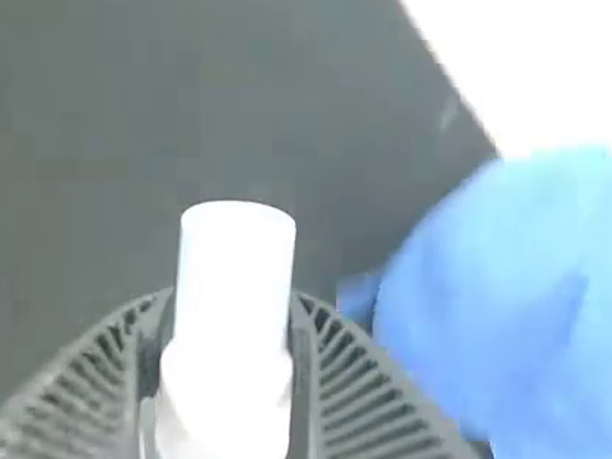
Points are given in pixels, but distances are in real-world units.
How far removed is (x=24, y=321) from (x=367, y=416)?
265mm

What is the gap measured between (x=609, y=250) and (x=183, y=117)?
250 millimetres

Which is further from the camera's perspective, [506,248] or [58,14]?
[58,14]

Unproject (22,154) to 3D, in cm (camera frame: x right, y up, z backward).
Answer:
(-15.9, 4.2, -36.6)

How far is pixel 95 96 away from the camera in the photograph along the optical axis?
1.317 ft

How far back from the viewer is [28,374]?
30.8 cm

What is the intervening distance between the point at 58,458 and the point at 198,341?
0.032m

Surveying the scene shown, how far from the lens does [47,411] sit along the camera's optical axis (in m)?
0.093

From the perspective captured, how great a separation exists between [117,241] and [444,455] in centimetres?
29.1

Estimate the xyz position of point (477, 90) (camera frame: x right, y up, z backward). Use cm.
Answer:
(12.7, 10.3, -50.2)

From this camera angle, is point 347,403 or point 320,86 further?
point 320,86

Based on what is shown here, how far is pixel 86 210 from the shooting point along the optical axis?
360 mm

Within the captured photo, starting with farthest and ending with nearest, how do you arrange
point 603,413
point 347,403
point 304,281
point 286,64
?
point 286,64
point 304,281
point 603,413
point 347,403

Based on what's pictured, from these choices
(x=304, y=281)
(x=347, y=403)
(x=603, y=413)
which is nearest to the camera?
(x=347, y=403)

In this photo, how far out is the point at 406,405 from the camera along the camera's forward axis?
10.1 centimetres

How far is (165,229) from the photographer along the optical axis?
36.9cm

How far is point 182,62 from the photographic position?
43.7 centimetres

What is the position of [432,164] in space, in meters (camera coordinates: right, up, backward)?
(0.086, 0.044, -0.458)

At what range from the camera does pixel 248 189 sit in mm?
402

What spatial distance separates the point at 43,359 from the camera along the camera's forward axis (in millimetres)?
314

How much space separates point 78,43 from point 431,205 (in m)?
0.250

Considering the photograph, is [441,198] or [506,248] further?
[441,198]

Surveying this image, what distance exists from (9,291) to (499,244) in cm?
23.6
